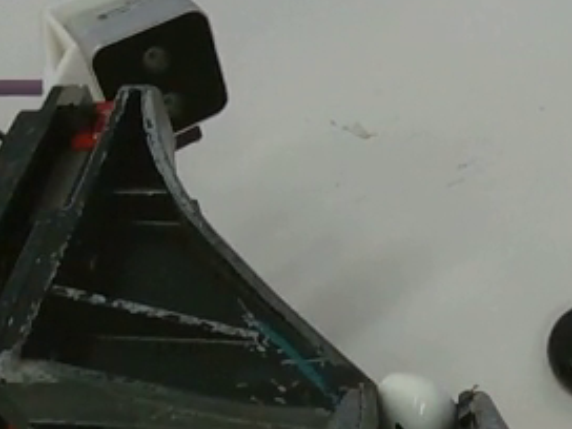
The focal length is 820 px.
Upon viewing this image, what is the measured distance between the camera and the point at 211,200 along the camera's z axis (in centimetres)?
45.6

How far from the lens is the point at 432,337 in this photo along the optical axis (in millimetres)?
378

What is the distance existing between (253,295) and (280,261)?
219 mm

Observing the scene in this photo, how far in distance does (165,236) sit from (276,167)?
0.25 m

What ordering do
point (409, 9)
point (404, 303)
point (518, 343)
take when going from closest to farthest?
point (518, 343), point (404, 303), point (409, 9)

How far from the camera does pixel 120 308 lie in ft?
0.64

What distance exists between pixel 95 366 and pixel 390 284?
227 mm

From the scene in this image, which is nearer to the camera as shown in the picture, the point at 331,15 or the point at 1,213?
the point at 1,213

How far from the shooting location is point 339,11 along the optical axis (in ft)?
1.83

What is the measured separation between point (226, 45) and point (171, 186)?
0.34m

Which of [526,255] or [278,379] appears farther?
[526,255]

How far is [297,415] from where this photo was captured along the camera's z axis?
180mm

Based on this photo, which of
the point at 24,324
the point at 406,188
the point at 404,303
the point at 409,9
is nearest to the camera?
the point at 24,324

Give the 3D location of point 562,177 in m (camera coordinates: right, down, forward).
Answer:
(0.150, -0.021, 0.435)

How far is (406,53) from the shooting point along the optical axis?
522mm

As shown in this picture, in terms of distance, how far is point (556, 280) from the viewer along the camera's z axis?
1.277 ft

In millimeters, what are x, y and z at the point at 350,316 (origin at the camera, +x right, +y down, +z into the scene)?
(31, 49, 392)

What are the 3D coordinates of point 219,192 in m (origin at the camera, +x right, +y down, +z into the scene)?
(-0.034, -0.011, 0.460)

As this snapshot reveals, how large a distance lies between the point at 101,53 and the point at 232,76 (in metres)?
0.27

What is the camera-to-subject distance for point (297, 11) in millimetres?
564

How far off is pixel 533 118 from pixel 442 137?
5.5 centimetres

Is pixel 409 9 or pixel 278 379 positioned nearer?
pixel 278 379

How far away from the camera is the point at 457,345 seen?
1.220ft
